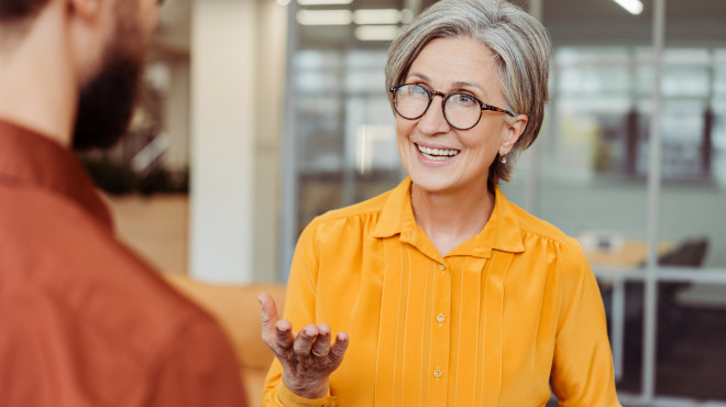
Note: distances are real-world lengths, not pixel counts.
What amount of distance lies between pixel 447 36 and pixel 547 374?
0.70 m

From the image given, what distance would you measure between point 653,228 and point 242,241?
3286 millimetres

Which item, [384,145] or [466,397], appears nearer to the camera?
[466,397]

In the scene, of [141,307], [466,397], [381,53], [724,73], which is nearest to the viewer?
[141,307]

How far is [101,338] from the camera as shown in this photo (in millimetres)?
549

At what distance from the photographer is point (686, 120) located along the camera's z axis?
5121 mm

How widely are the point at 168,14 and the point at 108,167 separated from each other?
249 cm

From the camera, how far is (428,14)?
153cm

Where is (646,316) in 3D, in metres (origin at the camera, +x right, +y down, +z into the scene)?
(1.97, 0.78, 5.29)

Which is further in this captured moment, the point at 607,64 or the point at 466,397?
the point at 607,64

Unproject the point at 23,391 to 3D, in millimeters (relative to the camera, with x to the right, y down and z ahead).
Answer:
(-239, 132, 537)

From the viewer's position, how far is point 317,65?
609cm

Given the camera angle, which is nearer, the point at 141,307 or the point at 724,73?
the point at 141,307

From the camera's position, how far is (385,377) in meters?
1.48

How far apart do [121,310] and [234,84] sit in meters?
6.03

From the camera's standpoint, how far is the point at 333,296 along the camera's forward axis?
4.95 ft

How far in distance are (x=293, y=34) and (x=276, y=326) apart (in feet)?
17.0

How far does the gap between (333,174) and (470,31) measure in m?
4.68

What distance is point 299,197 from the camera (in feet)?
20.5

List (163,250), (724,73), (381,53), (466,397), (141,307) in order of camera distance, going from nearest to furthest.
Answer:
1. (141,307)
2. (466,397)
3. (724,73)
4. (381,53)
5. (163,250)

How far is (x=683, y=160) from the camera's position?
5.16 m

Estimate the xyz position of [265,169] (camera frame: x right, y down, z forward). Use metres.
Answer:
(-0.81, -0.28, 6.36)

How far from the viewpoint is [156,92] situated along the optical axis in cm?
1105
